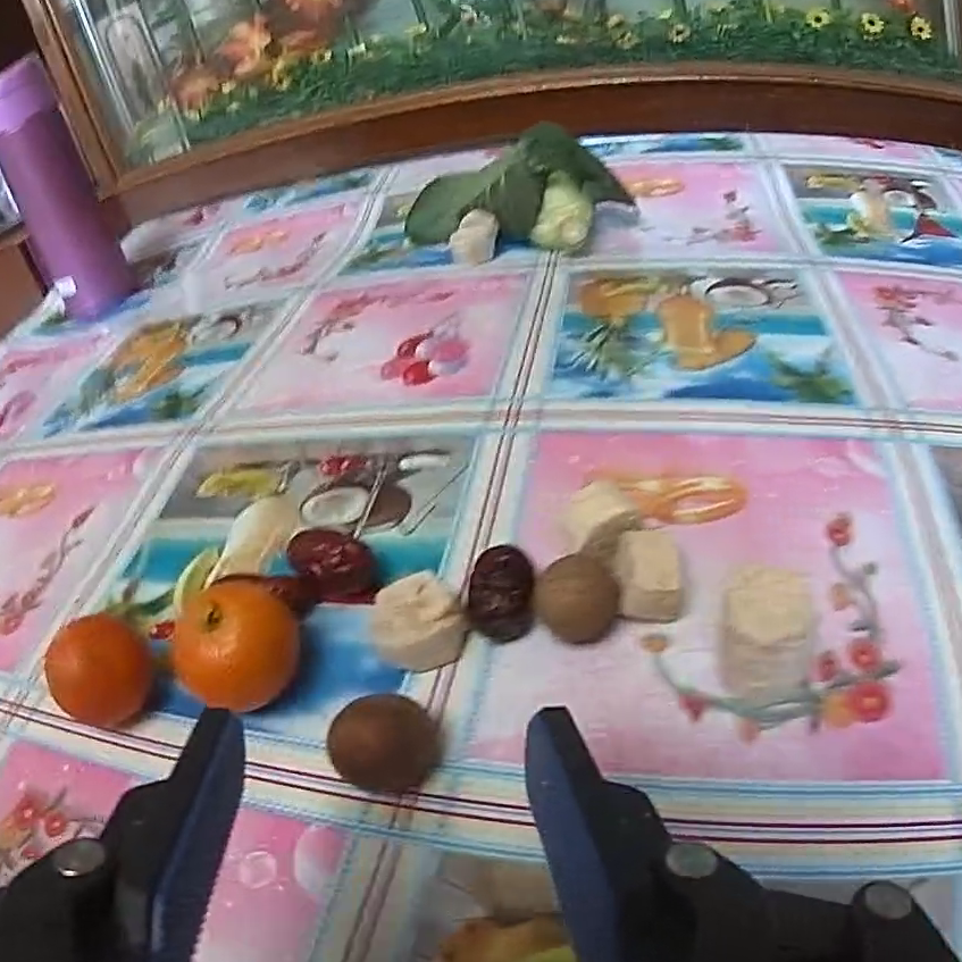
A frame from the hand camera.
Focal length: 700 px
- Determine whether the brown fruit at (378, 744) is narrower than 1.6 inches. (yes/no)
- Yes
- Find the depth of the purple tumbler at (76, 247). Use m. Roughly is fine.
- 0.46 metres
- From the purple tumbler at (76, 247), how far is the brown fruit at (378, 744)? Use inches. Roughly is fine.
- 19 inches
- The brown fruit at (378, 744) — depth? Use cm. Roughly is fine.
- 15 centimetres
